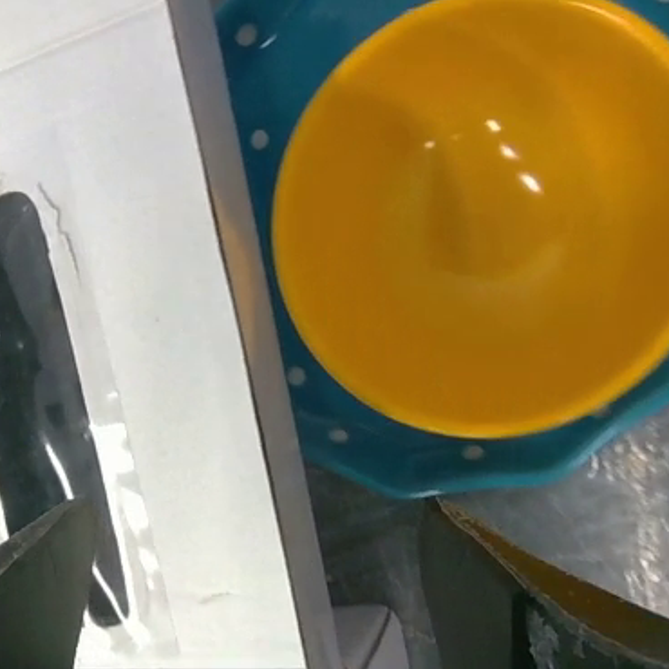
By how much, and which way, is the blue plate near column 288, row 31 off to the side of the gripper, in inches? right by 0.4
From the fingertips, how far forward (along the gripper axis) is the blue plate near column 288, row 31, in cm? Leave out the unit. 18.7
